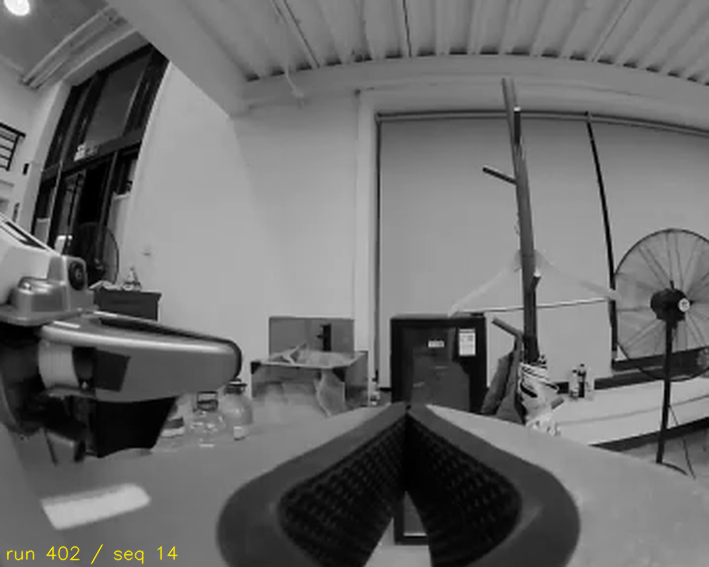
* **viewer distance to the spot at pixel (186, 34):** 1.45 metres
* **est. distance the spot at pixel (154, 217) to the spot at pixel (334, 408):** 2.31 metres
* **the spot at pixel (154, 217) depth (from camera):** 2.42 metres
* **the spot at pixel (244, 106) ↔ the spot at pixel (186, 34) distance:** 0.77 metres
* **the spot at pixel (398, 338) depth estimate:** 1.13 metres
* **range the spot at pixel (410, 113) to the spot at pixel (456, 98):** 0.38 metres
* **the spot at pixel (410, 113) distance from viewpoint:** 2.05 metres
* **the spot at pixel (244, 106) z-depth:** 2.18 metres
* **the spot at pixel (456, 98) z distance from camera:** 1.83 metres
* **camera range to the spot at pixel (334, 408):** 1.35 metres
